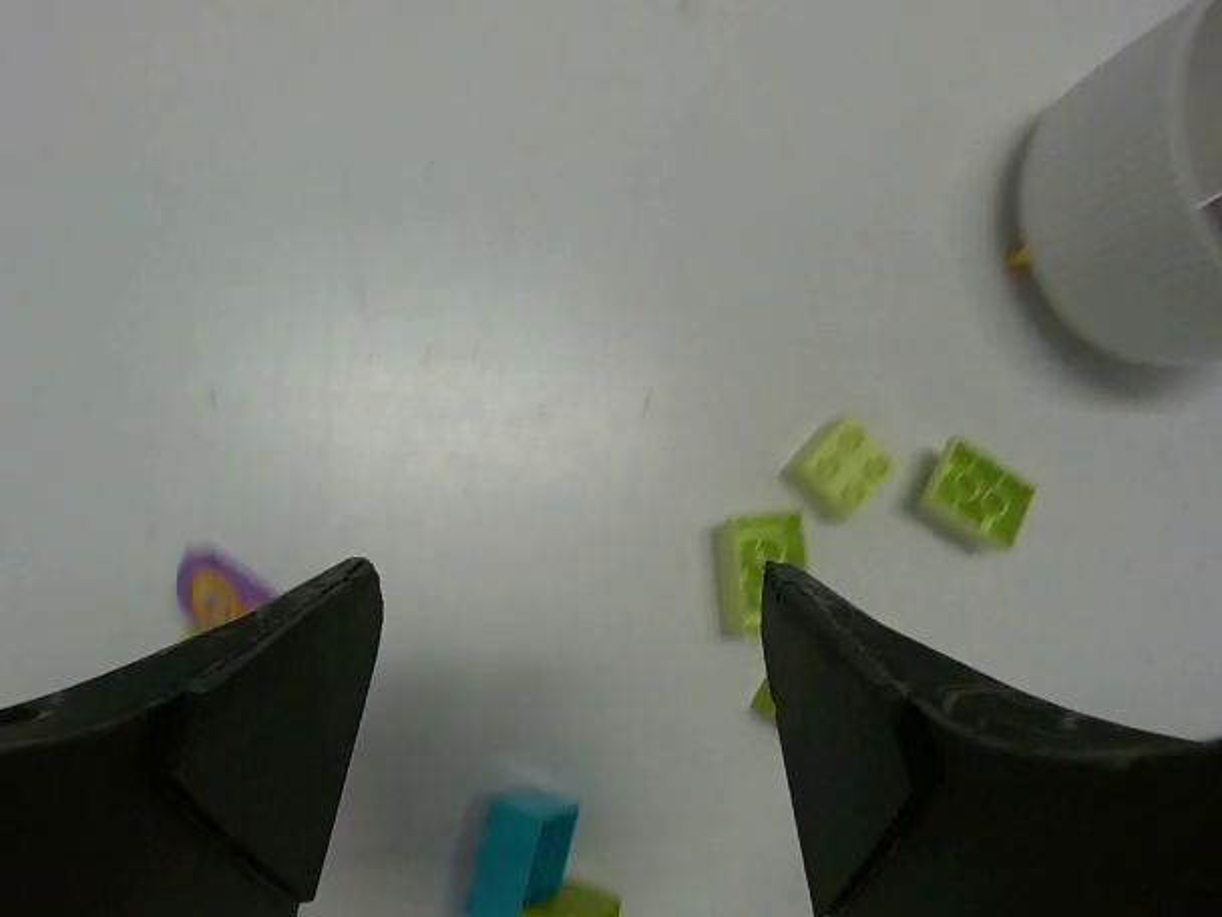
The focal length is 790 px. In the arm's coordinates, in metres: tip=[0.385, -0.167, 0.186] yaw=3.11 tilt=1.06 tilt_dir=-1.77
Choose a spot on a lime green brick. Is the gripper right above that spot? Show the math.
Lime green brick: at (975, 497)
Going straight down, the gripper lands at: (468, 595)
Offset right in the picture ≈ 0.215 m
Offset up in the picture ≈ 0.043 m
Picture right, in the arm's axes = (cos(yaw), sin(yaw)) = (cos(3.11), sin(3.11)) = (-1.000, 0.032)
Picture up, in the arm's axes = (-sin(yaw), cos(yaw)) = (-0.032, -1.000)
Move = offset right × picture right + offset up × picture up = 0.215 × (-1.000, 0.032) + 0.043 × (-0.032, -1.000) = (-0.216, -0.036) m
New position = tip + move = (0.385, -0.167) + (-0.216, -0.036) = (0.169, -0.203) m
Length of the move = √((-0.216)² + (-0.036)²) = 0.219 m
Lined up (within 0.02 m)? 0.219 ≥ 0.02, so no
